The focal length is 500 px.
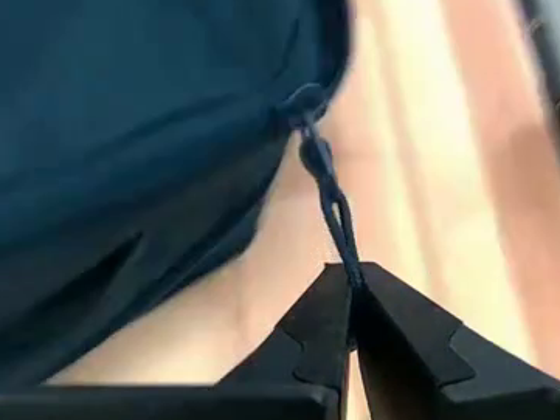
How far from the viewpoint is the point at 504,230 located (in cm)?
25.1

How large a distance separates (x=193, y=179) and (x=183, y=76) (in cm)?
5.3

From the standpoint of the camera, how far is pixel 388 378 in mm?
77

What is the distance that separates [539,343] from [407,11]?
19.2 centimetres

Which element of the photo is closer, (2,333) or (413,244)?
(2,333)

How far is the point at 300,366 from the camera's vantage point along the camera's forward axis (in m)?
0.062

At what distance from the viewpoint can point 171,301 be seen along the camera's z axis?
0.223 m

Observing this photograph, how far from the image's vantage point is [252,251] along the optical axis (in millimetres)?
233

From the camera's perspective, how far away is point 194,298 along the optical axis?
0.736 ft

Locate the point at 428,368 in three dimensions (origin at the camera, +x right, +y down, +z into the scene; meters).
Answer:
(0.018, 0.020, 0.061)

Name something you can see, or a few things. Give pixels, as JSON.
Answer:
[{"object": "thin dark zipper pull cord", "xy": [328, 206]}]

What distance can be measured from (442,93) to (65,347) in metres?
0.220

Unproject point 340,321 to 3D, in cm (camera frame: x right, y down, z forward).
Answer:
(0.9, 1.7, 7.5)

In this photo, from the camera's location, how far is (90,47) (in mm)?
230

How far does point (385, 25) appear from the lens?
0.910ft

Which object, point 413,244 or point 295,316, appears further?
point 413,244

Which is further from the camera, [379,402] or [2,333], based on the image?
[2,333]

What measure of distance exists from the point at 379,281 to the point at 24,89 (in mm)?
192
